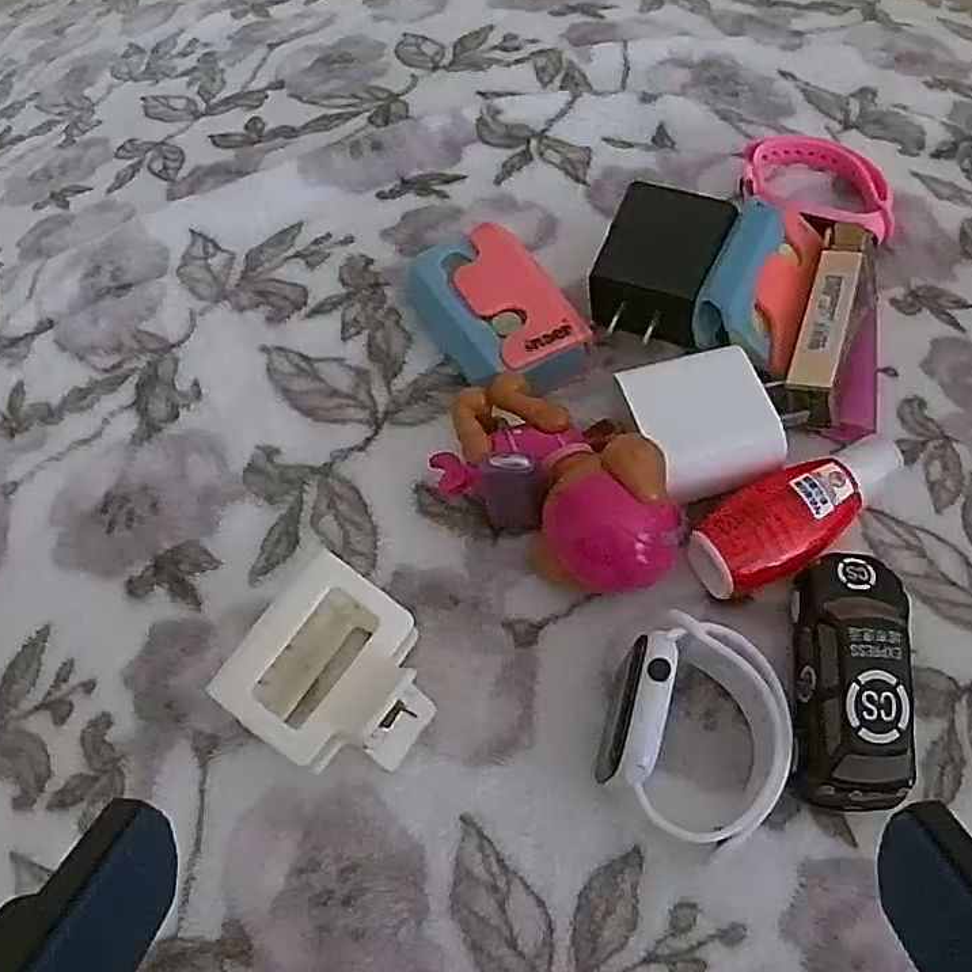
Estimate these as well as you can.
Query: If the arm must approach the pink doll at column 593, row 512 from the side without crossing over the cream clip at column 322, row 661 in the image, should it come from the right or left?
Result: Right
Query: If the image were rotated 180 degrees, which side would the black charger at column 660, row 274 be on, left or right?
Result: Left
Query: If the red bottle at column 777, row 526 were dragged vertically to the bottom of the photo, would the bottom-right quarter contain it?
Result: Yes
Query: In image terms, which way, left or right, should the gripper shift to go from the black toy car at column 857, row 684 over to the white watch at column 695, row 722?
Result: Left
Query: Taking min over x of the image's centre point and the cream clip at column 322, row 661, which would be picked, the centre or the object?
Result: The object
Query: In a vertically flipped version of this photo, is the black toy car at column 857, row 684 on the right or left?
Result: Right
